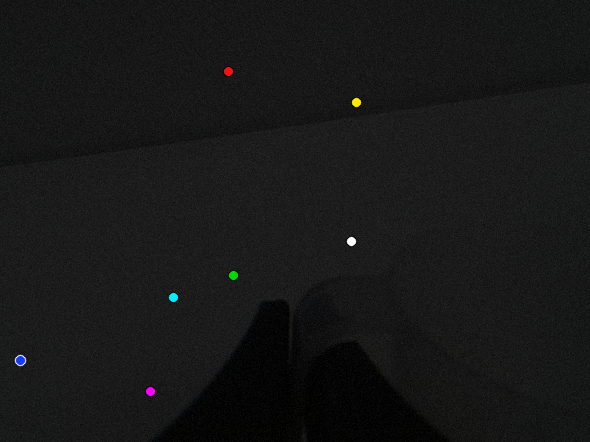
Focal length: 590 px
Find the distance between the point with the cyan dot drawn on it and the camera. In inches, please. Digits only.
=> 9.6
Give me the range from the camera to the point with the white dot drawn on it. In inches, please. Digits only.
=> 10.3
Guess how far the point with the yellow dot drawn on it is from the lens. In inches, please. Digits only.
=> 14.1
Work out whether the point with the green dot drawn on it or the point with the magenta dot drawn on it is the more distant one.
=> point with the green dot drawn on it
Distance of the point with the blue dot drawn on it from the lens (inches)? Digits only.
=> 8.9
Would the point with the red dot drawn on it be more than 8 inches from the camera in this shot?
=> yes
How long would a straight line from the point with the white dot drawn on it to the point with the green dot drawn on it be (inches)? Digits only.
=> 2.1
